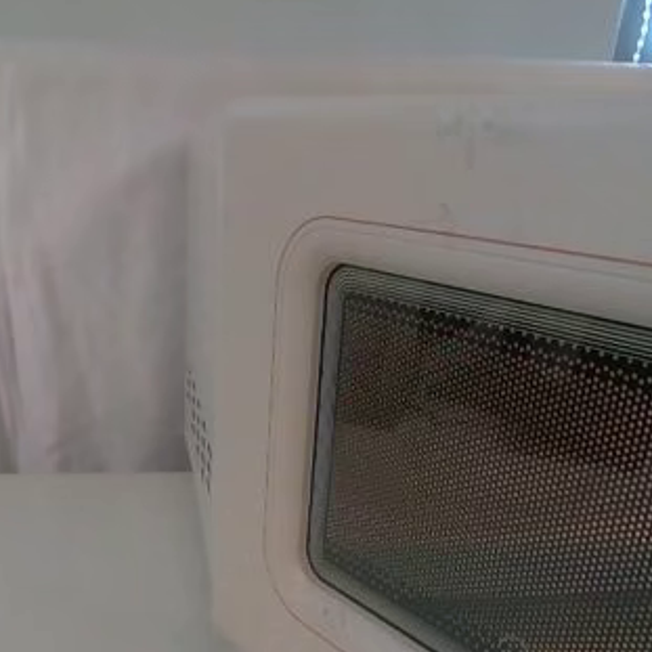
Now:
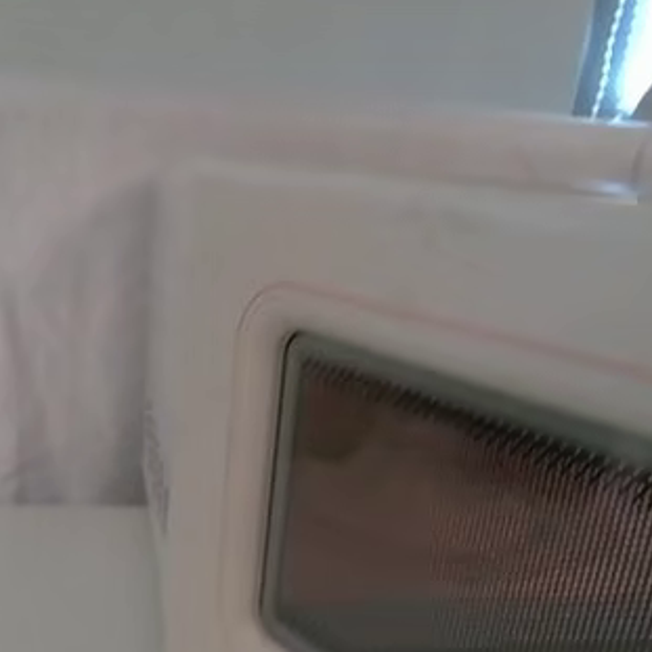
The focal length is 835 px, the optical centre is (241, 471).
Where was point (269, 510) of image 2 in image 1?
[314, 451]
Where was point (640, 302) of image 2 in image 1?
out of view
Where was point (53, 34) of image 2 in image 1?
[82, 7]
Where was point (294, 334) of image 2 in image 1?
[337, 268]
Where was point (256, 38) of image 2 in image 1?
[286, 2]
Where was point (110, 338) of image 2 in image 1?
[148, 306]
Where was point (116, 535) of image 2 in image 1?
[160, 499]
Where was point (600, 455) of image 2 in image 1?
out of view
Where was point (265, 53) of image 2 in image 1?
[294, 17]
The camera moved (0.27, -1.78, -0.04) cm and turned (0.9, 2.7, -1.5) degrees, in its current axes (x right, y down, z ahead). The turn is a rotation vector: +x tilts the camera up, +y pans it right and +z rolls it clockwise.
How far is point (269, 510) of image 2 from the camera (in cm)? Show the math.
In image 1: (314, 451)
Lens distortion: small
With the camera's turn undone = (314, 451) rotated by (-0.9, -2.7, 1.5) degrees = (275, 466)
Parallax in y = 466 - 510 = -44 px
Pixels from centre = 466 - 471 = -5 px
Depth = (focal length * move down - pixels from centre * move ahead) / parallax = (835 * (-1.78) - (-5) * (-0.04)) / (-44) = (-1486.3 - 0.2) / (-44) = -1486.5 / (-44) = 33.8 cm
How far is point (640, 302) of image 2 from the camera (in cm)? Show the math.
In image 1: out of view, so can't triangulate
Estimated depth: about 19.2 cm
